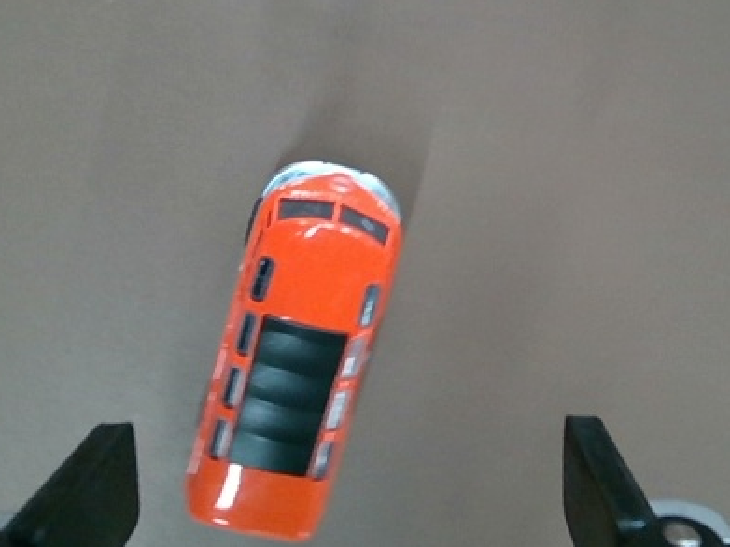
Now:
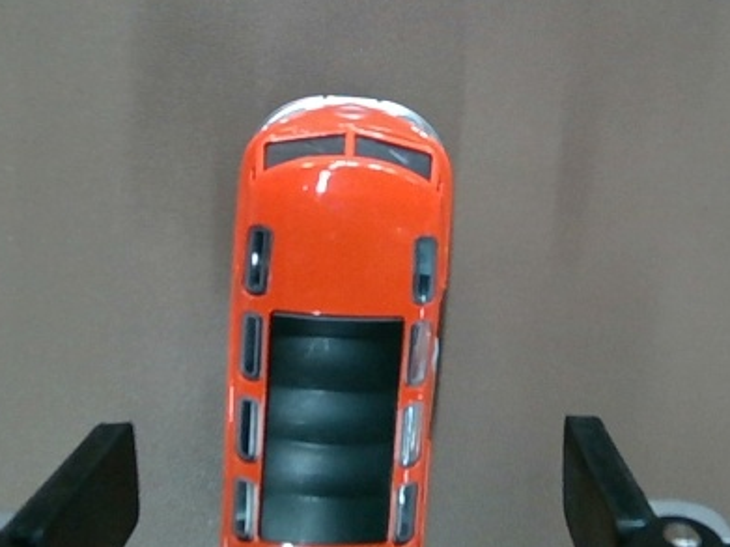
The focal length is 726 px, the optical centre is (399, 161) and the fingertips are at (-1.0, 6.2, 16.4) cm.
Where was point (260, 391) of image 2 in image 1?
[246, 364]
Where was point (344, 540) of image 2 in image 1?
[279, 470]
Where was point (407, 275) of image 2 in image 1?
[357, 307]
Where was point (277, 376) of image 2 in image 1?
[259, 356]
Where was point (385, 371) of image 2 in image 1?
[329, 366]
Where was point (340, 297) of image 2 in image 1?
[310, 314]
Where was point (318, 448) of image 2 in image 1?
[274, 407]
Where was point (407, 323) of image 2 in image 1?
[350, 338]
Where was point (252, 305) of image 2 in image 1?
[252, 307]
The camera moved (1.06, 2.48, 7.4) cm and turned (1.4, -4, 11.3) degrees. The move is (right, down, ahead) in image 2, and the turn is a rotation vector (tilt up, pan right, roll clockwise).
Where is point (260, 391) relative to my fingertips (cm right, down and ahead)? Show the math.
Match in image 1: (246, 364)
Lens distortion: small
Corrected for the turn = (246, 364) rotated by (-1.4, 4, -11.3) degrees = (341, 402)
Parallax in x = 341 − 260 = 81 px
Pixels from centre = 341 − 399 = -58 px
Depth = (focal length × move right − pixels from centre × move ahead) ÷ parallax = (726 × 1.06 − (-58) × 7.4) ÷ 81 = (769.56 − (-429.2)) ÷ 81 = 1198.76 ÷ 81 = 14.8 cm
Right of the camera = (x − centre x) × depth ÷ focal length = (260 − 399) × 14.8 ÷ 726 = -2.8 cm
Down from the camera = (y − centre y) × depth ÷ focal length = (391 − 161) × 14.8 ÷ 726 = 4.7 cm
Offset = (right, down, depth) − fingertips = (-2.8, 4.7, 14.8) − (-1.0, 6.2, 16.4) = (-1.8, -1.5, -1.6) cm
Is that point where the fingertips would close? maybe
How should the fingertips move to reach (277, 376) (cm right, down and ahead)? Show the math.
Match in image 1: (259, 356)
Lens distortion: small
Corrected for the turn = (259, 356) rotated by (-1.4, 4, -11.3) degrees = (352, 392)
Parallax in x = 352 − 277 = 75 px
Pixels from centre = 352 − 399 = -47 px
Depth = (focal length × move right − pixels from centre × move ahead) ÷ parallax = (726 × 1.06 − (-47) × 7.4) ÷ 75 = (769.56 − (-347.8)) ÷ 75 = 1117.36 ÷ 75 = 14.9 cm
Right of the camera = (x − centre x) × depth ÷ focal length = (277 − 399) × 14.9 ÷ 726 = -2.5 cm
Down from the camera = (y − centre y) × depth ÷ focal length = (376 − 161) × 14.9 ÷ 726 = 4.4 cm
Offset = (right, down, depth) − fingertips = (-2.5, 4.4, 14.9) − (-1.0, 6.2, 16.4) = (-1.5, -1.8, -1.5) cm
Is that point where the fingertips would close? no
